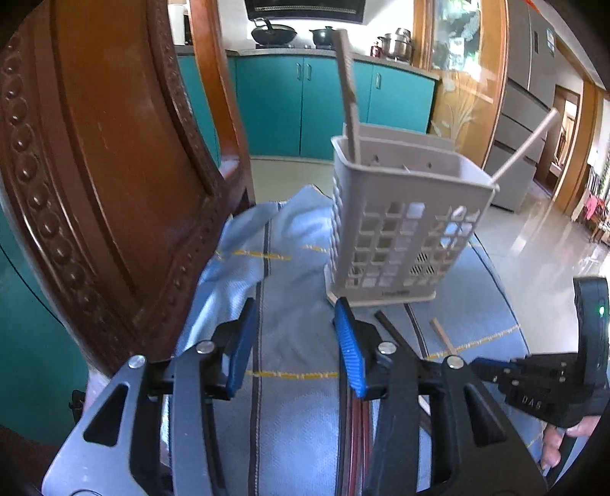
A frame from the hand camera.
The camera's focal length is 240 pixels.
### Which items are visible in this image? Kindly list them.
Basket, tablecloth, carved wooden chair, black gripper, stick-like utensils, teal cabinets, pans, hand

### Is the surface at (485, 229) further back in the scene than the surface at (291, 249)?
yes

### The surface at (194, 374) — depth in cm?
approximately 6.3 cm

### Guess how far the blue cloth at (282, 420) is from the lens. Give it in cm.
approximately 15.0 cm

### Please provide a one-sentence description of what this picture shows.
A black gripper is positioned over a table covered with a blue denim-look cloth, on which a light grey plastic basket stands, with a carved wooden chair at the left and a kitchen in the background.

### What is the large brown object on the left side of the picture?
A carved wooden chair

